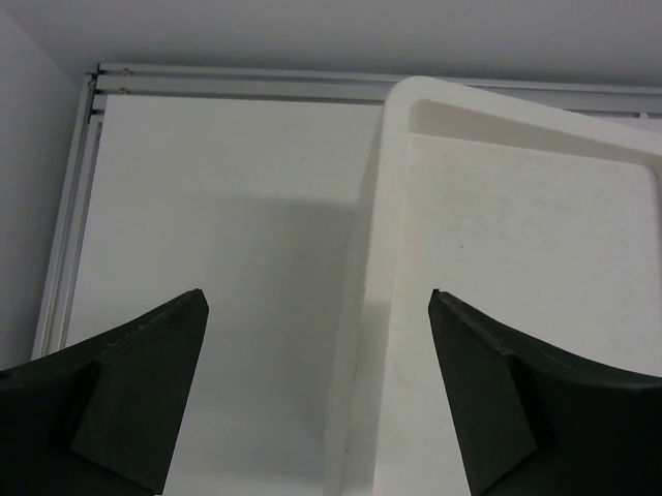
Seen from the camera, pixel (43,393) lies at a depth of 2.6 in.
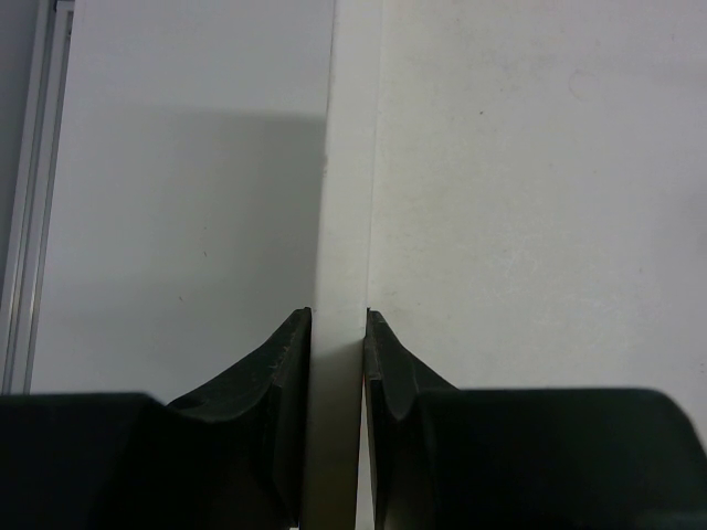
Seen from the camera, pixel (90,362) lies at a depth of 14.7 in.
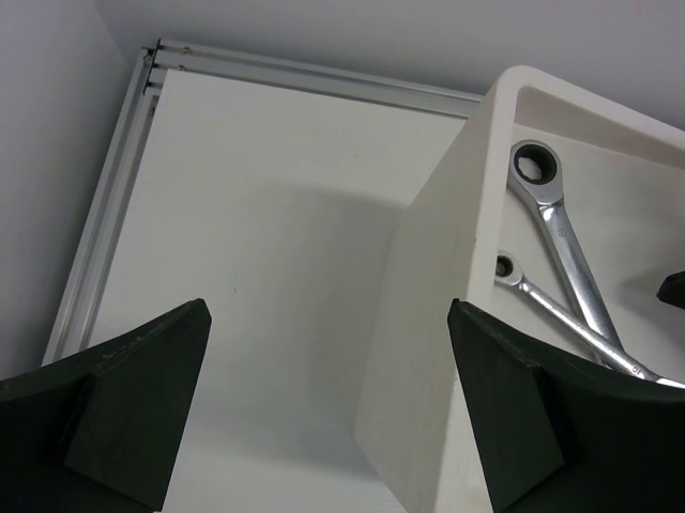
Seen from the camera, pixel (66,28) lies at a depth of 19.7 in.
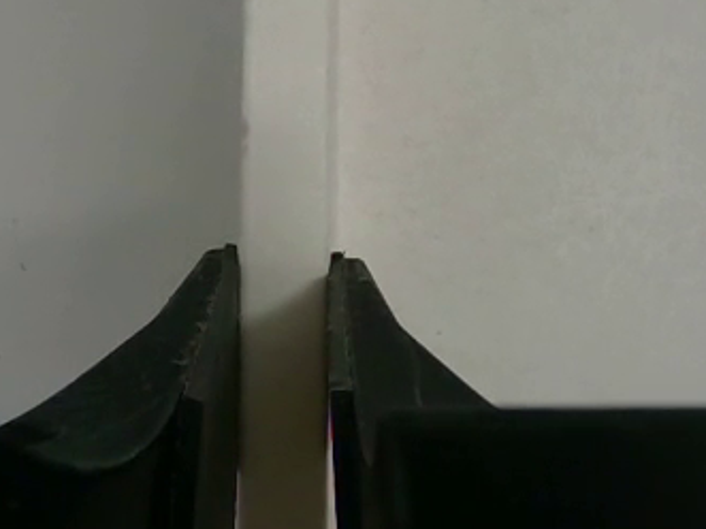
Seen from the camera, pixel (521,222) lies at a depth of 6.8 in.
